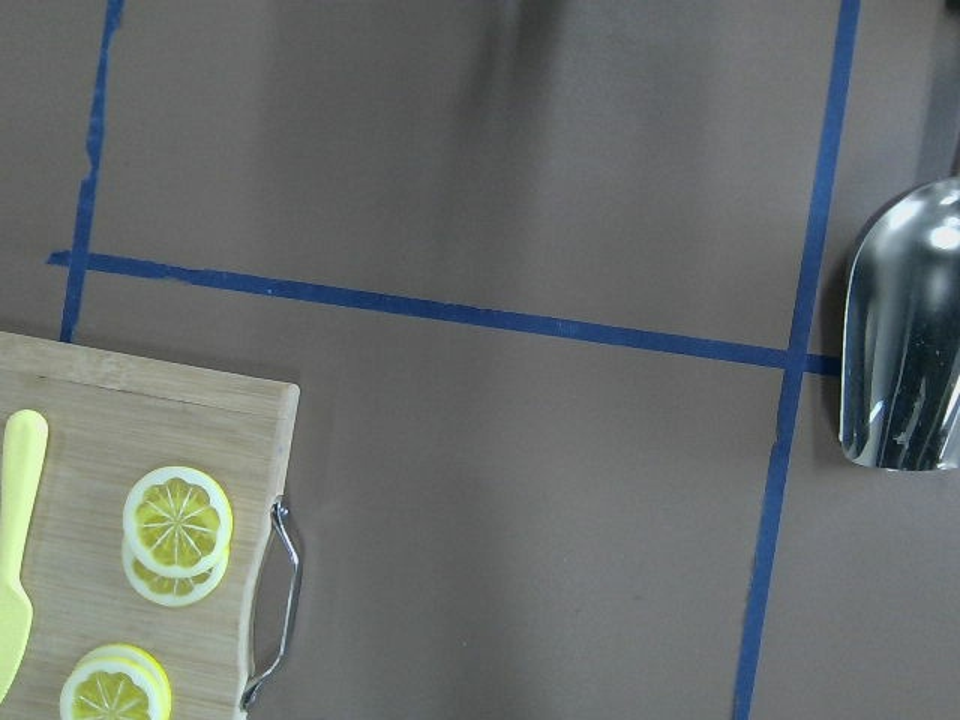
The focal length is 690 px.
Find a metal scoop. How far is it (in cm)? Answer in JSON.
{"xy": [902, 329], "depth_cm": 34.0}
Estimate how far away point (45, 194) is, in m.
0.396
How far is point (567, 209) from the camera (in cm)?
37.7
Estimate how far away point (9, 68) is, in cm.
39.7
